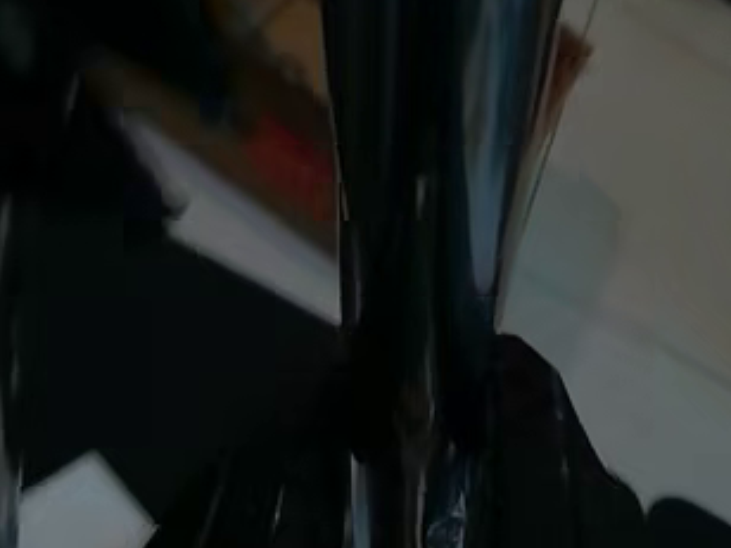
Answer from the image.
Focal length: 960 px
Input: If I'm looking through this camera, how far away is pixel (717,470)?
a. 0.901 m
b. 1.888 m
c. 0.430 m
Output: a
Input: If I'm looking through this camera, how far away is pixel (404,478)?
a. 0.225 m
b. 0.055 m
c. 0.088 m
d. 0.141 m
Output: c
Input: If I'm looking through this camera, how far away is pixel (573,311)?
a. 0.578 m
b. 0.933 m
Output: b
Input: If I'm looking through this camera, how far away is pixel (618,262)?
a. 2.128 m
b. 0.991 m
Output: b
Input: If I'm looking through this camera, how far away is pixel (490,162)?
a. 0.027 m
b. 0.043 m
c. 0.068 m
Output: c
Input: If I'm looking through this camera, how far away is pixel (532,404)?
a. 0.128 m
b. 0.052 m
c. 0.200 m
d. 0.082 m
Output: d
